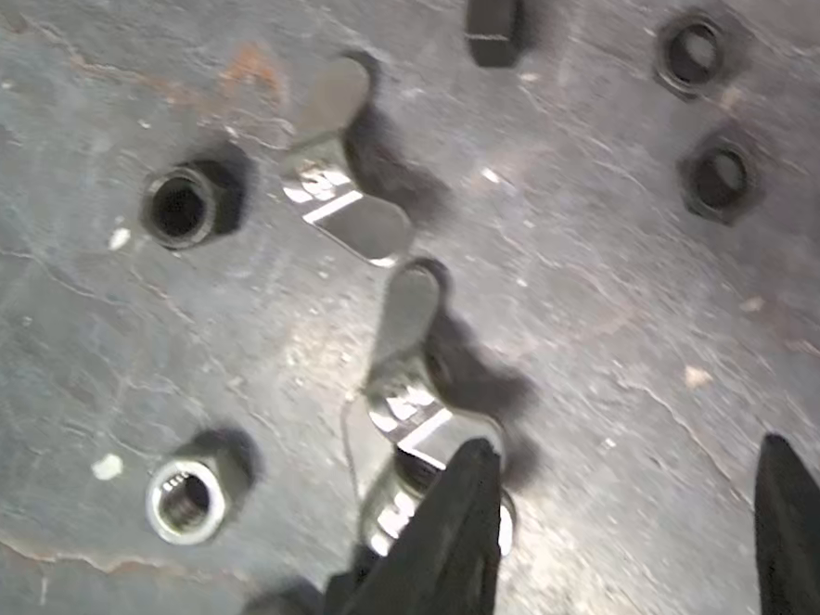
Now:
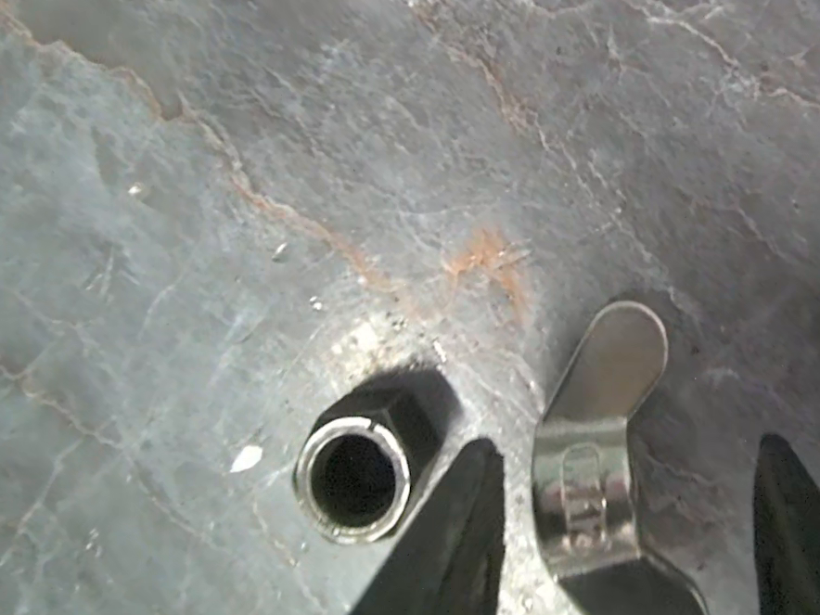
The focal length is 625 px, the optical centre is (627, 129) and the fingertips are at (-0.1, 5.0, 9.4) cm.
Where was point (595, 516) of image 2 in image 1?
[324, 179]
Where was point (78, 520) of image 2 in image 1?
[14, 313]
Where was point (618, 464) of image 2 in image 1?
[333, 149]
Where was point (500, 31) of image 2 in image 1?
out of view
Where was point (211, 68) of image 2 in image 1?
out of view
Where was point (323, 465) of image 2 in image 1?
[153, 207]
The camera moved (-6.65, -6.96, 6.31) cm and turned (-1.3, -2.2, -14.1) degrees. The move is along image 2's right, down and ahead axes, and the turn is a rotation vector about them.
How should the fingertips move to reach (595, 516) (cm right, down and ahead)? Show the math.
Match in image 1: (324, 179)
Lens distortion: small
With the camera's turn undone = (324, 179) rotated by (1.3, 2.2, 14.1) degrees = (352, 93)
Shift in y = 93 − 516 = -423 px
Pixels from centre = 93 − 129 = -36 px
Depth = (focal length × move down − pixels from centre × move ahead) ÷ shift = (625 × (-6.96) − (-36) × 6.31) ÷ (-423) = (-4350 − (-227.16)) ÷ (-423) = -4122.84 ÷ (-423) = 9.7 cm
Right of the camera ≈ -0.5 cm
Down from the camera ≈ 5.7 cm
From the fingertips = (right, down, depth) − fingertips = (-0.5, 5.7, 9.7) − (-0.1, 5.0, 9.4) = (-0.4, 0.7, 0.3) cm
If I closed now, would that point be between the fingertips? yes
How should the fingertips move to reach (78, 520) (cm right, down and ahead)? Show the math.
Match in image 1: (14, 313)
Lens distortion: small
With the camera's turn undone = (14, 313) rotated by (1.3, 2.2, 14.1) degrees = (38, 146)
Shift in y = 146 − 520 = -374 px
Pixels from centre = 146 − 129 = 17 px
Depth = (focal length × move down − pixels from centre × move ahead) ÷ shift = (625 × (-6.96) − 17 × 6.31) ÷ (-374) = (-4350 − 107.27) ÷ (-374) = -4457.27 ÷ (-374) = 11.9 cm
Right of the camera ≈ -10.5 cm
Down from the camera ≈ 7.0 cm
From the fingertips = (right, down, depth) − fingertips = (-10.5, 7.0, 11.9) − (-0.1, 5.0, 9.4) = (-10.4, 2.0, 2.5) cm
If I closed now, would that point be between the fingertips? no
